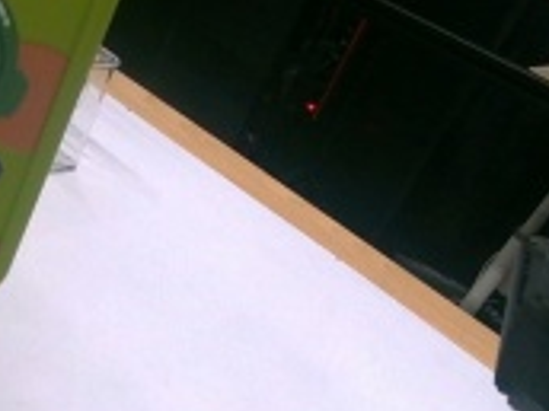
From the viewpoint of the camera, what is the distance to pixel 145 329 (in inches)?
12.43

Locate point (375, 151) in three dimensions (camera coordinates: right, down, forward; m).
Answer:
(0.247, -0.138, 1.888)

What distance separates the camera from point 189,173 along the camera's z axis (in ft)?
1.590

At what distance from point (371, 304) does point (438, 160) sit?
54.66 inches

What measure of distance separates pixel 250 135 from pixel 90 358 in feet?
5.207

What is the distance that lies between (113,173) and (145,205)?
0.036m

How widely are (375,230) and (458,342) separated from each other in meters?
1.377

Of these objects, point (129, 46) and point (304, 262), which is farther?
point (129, 46)

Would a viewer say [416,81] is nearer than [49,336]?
No

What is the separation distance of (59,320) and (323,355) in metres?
0.144

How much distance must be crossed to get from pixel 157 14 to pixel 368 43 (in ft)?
1.911

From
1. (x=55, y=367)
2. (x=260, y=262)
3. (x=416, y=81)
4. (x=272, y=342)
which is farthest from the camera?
(x=416, y=81)

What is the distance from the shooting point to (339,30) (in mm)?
1979

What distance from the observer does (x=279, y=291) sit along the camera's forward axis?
403mm

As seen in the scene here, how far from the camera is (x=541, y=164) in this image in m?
1.653

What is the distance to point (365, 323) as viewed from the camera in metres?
0.420

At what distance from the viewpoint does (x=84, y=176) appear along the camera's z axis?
41.0 centimetres

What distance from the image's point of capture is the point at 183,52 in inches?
66.28

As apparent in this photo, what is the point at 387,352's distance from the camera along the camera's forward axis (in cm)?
40.3

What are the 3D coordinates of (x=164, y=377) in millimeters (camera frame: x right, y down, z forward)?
(-48, 75, 296)

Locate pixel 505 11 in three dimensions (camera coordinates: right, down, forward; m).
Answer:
(0.469, -0.406, 1.589)

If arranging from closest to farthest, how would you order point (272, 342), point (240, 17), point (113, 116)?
point (272, 342), point (113, 116), point (240, 17)

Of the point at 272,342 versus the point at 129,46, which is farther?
the point at 129,46
